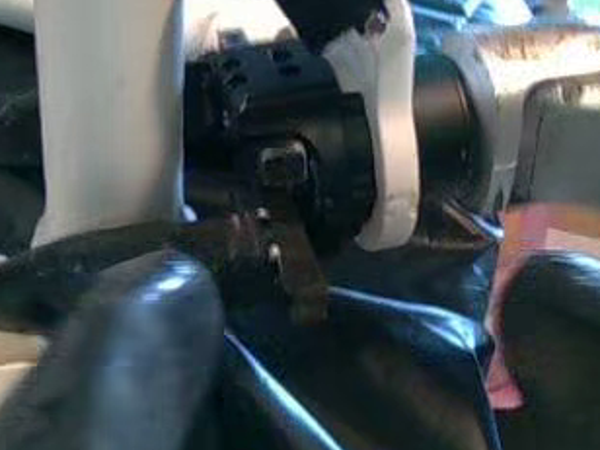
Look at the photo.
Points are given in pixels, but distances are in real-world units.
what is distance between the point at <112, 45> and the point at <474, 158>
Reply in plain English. The actual distance between the point at <112, 45> and the point at <474, 158> is close to 11.1 centimeters.
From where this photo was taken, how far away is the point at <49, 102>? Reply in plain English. The scene depth at the point at <49, 102> is 20.6 centimeters.
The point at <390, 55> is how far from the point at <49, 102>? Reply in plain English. Taking depth into account, the point at <49, 102> and the point at <390, 55> are 9.0 centimeters apart.
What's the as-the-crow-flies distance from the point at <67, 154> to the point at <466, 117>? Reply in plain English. The vector from the point at <67, 154> to the point at <466, 117> has a length of 11.5 centimeters.
